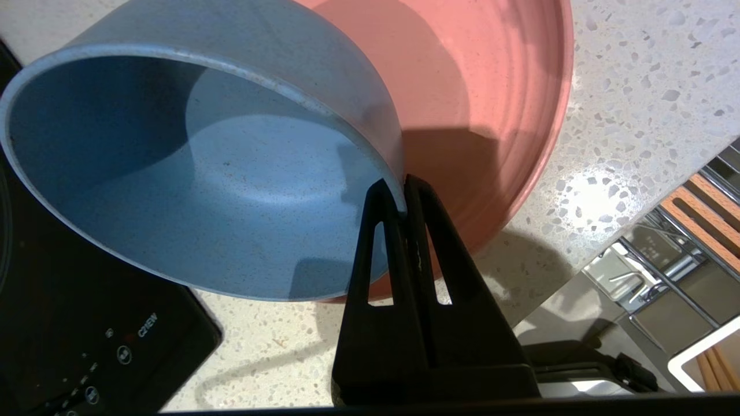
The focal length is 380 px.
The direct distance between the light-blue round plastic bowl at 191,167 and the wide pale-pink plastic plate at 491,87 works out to 13.9cm.
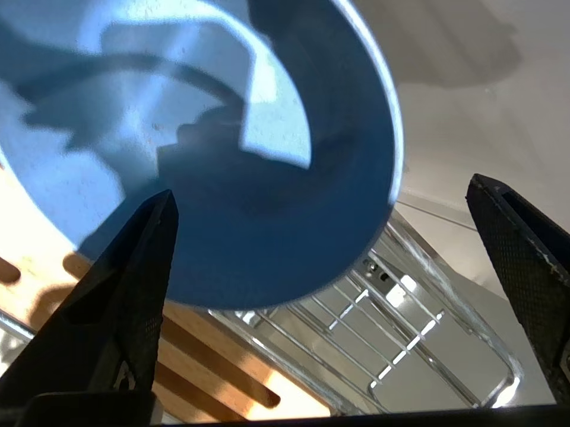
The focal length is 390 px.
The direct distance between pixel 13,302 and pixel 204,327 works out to 6.8cm.
